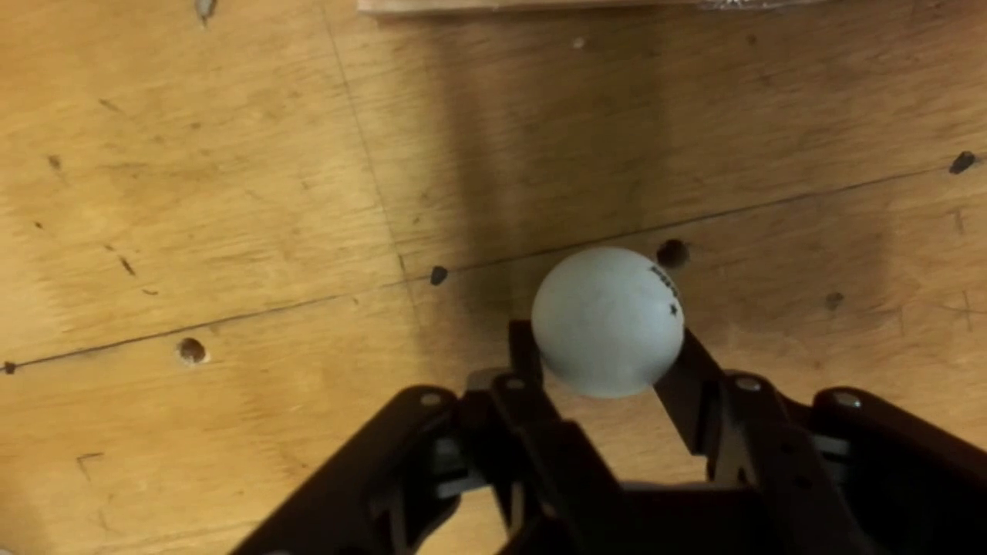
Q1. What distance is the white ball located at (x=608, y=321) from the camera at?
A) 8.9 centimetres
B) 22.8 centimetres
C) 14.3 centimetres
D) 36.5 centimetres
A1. C

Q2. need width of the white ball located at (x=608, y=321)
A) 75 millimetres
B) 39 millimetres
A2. B

